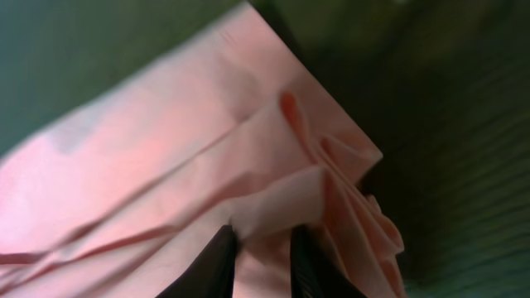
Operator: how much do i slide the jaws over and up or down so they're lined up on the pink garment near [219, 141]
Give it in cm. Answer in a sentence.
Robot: Translate 2.1 cm to the left and 1.9 cm up.
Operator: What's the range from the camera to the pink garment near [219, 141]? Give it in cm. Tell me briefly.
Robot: 13.3 cm, roughly.
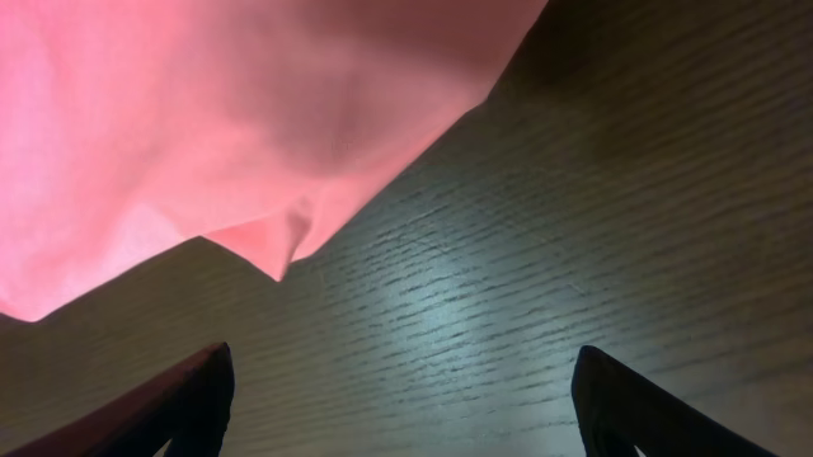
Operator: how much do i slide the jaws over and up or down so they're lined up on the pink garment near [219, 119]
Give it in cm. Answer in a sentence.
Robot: Translate 6.6 cm to the left and 4.5 cm up.
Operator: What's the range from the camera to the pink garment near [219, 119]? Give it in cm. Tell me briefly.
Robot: 14.6 cm, roughly.
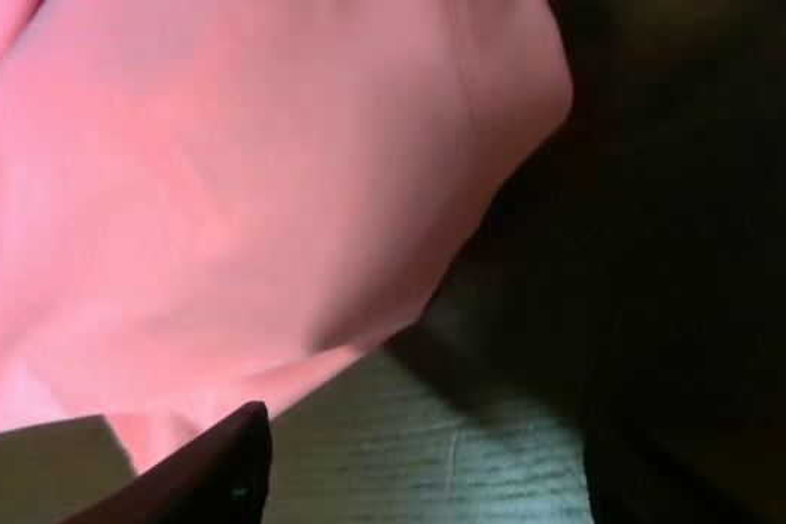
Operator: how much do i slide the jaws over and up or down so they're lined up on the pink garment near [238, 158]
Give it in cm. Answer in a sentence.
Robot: Translate 5.5 cm to the left and 4.1 cm up.
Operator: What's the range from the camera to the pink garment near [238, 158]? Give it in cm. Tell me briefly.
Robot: 14.0 cm, roughly.
